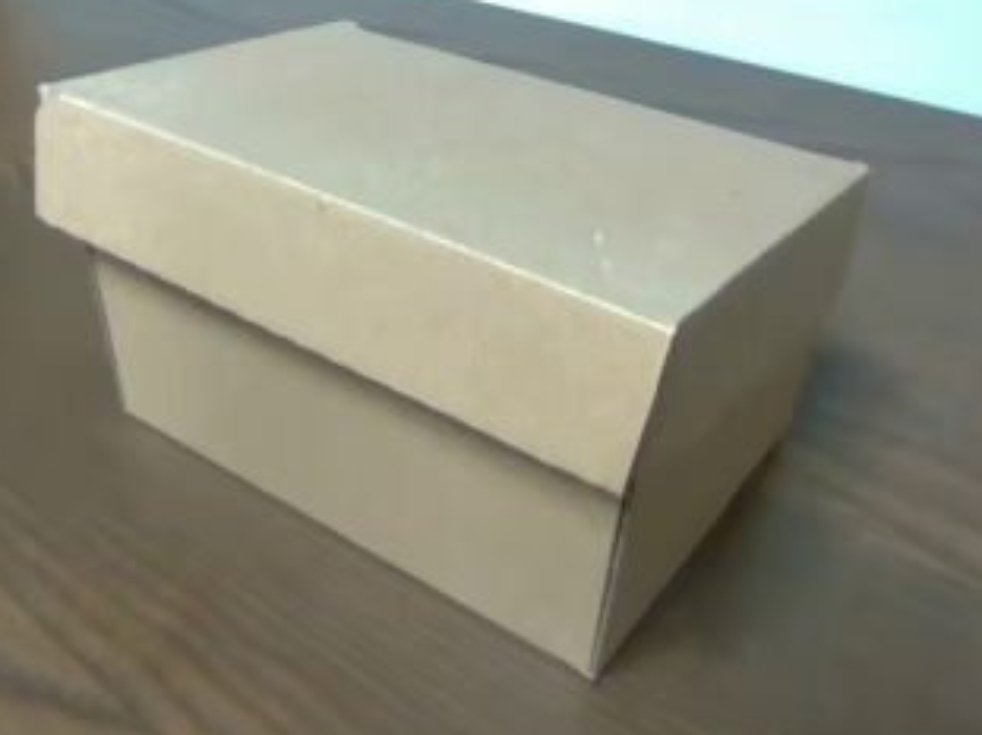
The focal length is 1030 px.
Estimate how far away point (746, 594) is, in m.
0.304
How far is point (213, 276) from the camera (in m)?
0.270
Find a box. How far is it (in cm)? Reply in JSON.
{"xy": [468, 279], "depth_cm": 22.3}
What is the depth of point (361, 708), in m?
0.276
